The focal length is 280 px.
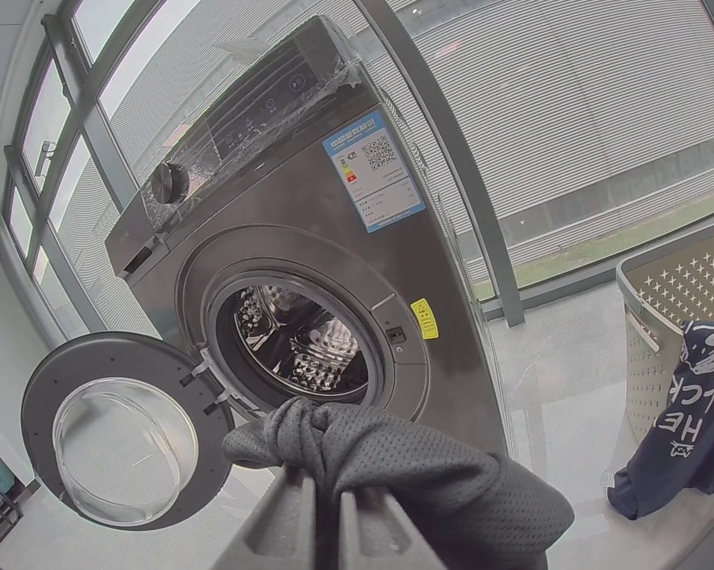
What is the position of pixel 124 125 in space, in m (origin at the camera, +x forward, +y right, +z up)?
(1.157, -1.279, 0.937)

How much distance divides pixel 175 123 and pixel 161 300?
1169 millimetres

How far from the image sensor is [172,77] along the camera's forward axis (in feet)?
3.32

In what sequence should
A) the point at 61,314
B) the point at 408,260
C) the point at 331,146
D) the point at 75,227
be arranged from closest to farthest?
the point at 331,146 < the point at 408,260 < the point at 75,227 < the point at 61,314

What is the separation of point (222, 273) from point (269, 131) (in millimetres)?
225

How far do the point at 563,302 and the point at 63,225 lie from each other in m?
3.36

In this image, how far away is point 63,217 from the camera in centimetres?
159.5

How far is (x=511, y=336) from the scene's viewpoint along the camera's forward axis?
3.057 ft

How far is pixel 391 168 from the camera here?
27.6 centimetres

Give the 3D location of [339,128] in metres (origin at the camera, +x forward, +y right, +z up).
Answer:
(0.269, -0.014, 0.160)

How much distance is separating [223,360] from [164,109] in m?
1.39

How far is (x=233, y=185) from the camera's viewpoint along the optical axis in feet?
1.06

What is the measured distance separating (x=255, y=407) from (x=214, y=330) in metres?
0.20

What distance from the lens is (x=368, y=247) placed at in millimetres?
318

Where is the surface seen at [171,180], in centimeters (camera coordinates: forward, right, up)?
(32.6, -24.8, 14.8)

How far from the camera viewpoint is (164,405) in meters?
0.42

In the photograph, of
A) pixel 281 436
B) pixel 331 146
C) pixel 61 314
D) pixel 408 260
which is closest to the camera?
pixel 281 436

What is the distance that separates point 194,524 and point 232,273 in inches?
36.63

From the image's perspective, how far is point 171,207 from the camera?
353 mm

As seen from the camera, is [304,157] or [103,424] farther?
[103,424]

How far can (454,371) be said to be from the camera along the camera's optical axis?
0.36 meters

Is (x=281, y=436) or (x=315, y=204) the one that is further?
(x=315, y=204)

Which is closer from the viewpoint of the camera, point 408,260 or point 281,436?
point 281,436
